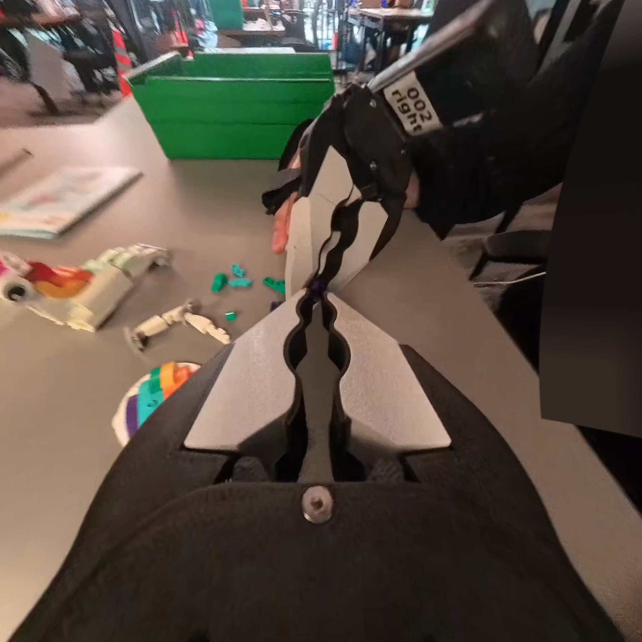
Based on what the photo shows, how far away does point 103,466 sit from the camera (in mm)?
162

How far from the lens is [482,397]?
0.617 feet

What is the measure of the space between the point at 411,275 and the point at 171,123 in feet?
1.376

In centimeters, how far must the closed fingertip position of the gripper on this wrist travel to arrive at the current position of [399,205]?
11.3

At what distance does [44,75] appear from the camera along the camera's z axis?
284.6cm

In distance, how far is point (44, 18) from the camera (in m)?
2.623

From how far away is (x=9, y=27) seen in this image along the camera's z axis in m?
2.610

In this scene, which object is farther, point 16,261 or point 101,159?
point 101,159

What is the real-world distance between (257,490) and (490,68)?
0.204m

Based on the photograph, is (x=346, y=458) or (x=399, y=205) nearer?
(x=346, y=458)

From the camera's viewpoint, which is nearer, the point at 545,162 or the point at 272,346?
the point at 272,346

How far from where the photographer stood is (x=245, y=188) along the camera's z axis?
38.2cm

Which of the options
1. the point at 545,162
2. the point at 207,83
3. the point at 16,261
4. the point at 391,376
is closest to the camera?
the point at 391,376

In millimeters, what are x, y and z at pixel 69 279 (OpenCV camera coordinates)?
(-184, -30, 197)

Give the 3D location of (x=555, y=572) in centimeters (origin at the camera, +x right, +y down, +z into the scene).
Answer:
(3.9, 4.2, 4.5)

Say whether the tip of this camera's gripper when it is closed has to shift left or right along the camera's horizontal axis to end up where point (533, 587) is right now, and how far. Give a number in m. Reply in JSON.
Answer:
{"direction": "right", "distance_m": 0.032}

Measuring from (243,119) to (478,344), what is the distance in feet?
1.430

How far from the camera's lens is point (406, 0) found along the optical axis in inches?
156.30

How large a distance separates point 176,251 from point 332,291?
210 millimetres

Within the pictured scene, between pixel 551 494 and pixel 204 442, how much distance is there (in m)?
0.193

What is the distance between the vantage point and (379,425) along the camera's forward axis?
0.069 m

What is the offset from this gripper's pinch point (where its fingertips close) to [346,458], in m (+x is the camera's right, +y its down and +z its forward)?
(0.015, 0.099, 0.011)

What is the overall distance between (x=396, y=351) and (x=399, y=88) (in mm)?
182

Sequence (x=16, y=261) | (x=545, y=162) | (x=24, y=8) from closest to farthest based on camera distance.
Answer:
(x=16, y=261) < (x=545, y=162) < (x=24, y=8)

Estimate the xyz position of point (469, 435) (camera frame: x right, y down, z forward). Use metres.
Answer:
(0.037, 0.028, 0.067)

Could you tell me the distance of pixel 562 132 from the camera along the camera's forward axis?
10.35 inches

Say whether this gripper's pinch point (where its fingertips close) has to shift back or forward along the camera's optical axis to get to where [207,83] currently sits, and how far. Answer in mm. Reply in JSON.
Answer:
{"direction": "forward", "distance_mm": 208}
